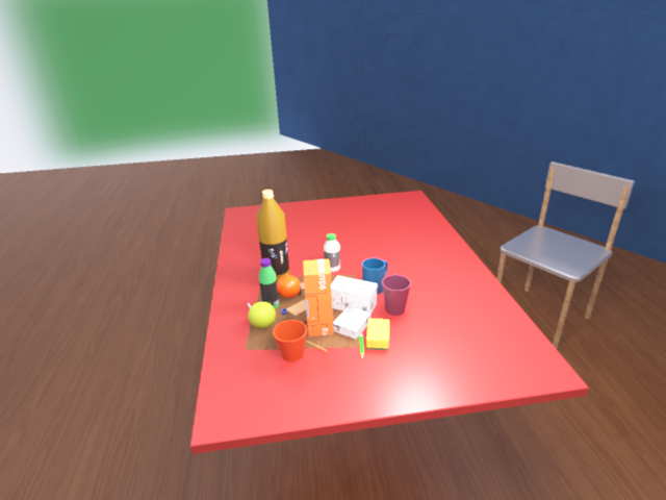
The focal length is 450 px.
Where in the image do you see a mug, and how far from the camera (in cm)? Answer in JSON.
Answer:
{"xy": [375, 274], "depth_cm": 136.7}

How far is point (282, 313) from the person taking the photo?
4.365ft

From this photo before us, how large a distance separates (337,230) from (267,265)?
556mm

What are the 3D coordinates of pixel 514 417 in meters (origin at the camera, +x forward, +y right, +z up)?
(2.050, 0.826, -0.760)

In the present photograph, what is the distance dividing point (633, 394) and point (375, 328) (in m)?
1.677

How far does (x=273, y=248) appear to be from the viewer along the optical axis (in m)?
1.396

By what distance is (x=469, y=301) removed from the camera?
53.46 inches

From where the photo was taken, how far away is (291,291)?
1369 millimetres

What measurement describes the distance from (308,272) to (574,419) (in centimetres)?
160.9

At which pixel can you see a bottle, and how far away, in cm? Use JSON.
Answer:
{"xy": [273, 234], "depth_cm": 137.4}

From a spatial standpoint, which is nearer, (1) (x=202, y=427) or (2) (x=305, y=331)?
(1) (x=202, y=427)

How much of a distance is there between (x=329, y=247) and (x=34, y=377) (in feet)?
6.288

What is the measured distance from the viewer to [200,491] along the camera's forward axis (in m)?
1.794

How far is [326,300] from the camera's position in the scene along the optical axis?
3.898ft

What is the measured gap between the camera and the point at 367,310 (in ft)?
4.270

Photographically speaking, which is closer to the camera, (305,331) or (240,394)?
(240,394)

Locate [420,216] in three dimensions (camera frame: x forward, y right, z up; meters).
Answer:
(1.883, 0.368, 0.141)

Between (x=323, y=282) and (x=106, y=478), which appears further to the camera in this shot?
(x=106, y=478)

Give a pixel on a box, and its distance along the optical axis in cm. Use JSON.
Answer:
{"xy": [318, 297], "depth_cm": 118.1}

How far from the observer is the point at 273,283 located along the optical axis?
131.6 cm
